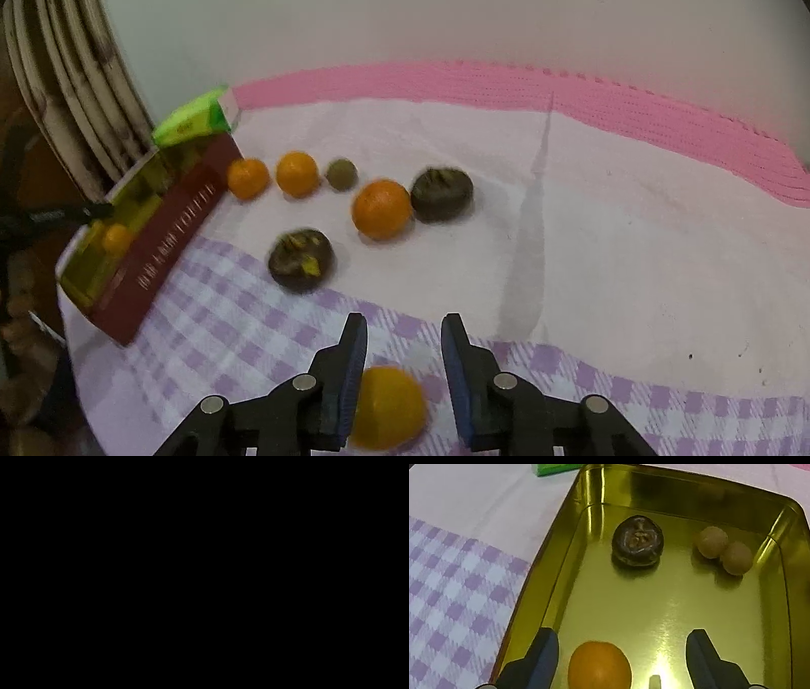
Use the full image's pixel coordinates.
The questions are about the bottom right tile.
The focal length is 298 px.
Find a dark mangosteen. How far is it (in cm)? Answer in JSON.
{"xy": [637, 547], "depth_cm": 20.7}
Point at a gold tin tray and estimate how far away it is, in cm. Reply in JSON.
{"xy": [807, 656], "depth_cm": 15.7}
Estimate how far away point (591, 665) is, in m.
0.144
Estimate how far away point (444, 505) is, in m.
0.253
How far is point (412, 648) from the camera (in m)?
0.169
